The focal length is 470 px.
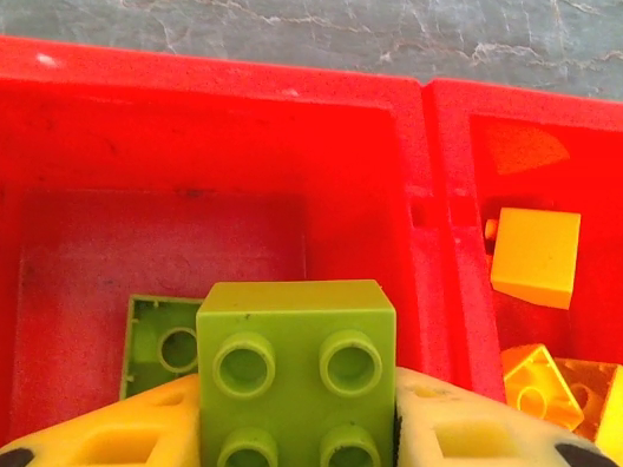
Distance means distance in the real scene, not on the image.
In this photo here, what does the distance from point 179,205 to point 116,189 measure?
2.2 cm

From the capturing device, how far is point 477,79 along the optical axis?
0.723ft

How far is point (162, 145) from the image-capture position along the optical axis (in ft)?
0.397

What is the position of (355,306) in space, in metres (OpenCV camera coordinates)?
(0.007, 0.012, 0.076)

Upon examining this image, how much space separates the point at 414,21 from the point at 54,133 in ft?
0.559

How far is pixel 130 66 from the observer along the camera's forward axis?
3.70 inches

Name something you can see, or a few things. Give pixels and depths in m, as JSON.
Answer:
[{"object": "held green brick", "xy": [295, 393], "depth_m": 0.075}]

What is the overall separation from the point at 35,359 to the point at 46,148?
7.0 centimetres

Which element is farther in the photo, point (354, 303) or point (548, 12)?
point (548, 12)

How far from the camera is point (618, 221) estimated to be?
0.594ft

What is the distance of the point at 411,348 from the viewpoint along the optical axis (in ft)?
0.344

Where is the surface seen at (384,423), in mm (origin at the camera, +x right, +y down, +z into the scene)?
(12, 31, 77)

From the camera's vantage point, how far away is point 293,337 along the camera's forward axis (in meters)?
0.074

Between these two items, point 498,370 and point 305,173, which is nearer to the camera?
point 498,370

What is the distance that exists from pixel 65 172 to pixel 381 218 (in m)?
0.096

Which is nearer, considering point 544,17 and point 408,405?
point 408,405

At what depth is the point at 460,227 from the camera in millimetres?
109

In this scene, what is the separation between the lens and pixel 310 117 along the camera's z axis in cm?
11.0
